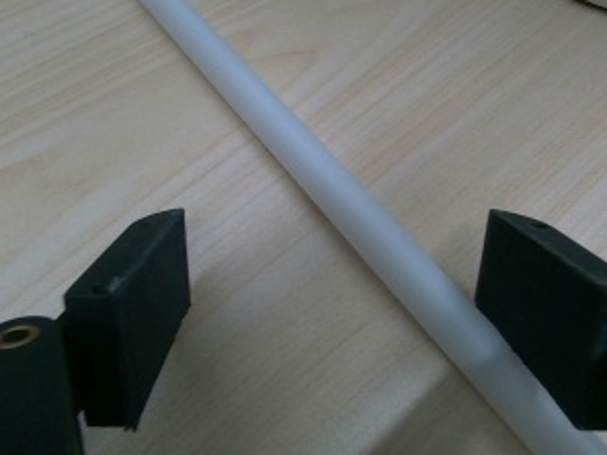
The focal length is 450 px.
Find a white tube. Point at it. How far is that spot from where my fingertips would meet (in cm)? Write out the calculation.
Where the fingertips would meet: at (333, 238), depth: about 11.4 cm
White tube: at (460, 328), depth: about 9.8 cm
Ahead = object depth - fingertip depth = 9.8 - 11.4 = -1.6 cm
Right of the fingertips: about 2.7 cm
Down from the fingertips: about 1.9 cm
Distance = sqrt(ahead^2 + right^2 + down^2) = sqrt((-1.6)^2 + 2.7^2 + 1.9^2) = 3.7 cm
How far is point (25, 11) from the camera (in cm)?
15.7
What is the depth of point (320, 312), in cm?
10.6
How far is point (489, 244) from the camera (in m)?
0.088
